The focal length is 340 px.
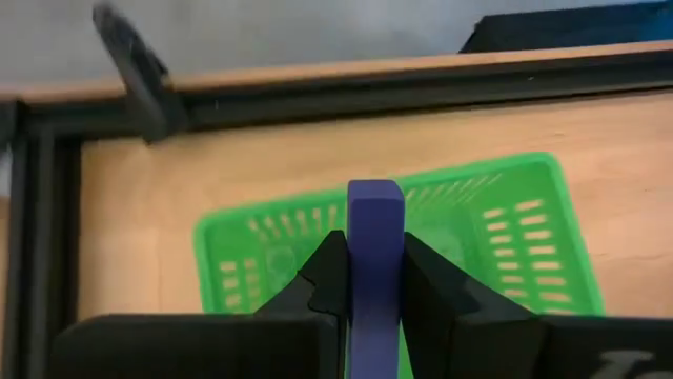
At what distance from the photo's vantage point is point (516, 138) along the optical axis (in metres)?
0.20

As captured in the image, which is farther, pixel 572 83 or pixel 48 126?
pixel 572 83

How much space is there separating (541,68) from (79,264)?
26.8 cm

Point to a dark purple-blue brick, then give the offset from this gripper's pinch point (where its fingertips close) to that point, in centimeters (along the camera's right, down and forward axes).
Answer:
[376,247], offset (-0.1, -0.6, -2.7)

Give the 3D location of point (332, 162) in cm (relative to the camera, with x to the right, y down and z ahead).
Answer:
(-0.4, -1.7, 19.0)

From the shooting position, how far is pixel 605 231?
19.6 centimetres

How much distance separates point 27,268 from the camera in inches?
6.15

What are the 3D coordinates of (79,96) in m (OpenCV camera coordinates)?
(-0.129, -0.048, 0.166)

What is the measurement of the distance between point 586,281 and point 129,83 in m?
0.23

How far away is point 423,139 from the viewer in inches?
7.74

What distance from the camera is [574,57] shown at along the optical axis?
0.19m

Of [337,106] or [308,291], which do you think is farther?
[337,106]

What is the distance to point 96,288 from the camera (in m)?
0.17

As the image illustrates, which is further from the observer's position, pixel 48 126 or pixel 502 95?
pixel 502 95

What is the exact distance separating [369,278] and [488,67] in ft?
0.52

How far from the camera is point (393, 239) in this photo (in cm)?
8.3

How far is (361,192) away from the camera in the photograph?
0.09 meters

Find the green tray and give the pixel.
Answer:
[505, 226]

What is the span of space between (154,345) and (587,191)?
0.23 meters
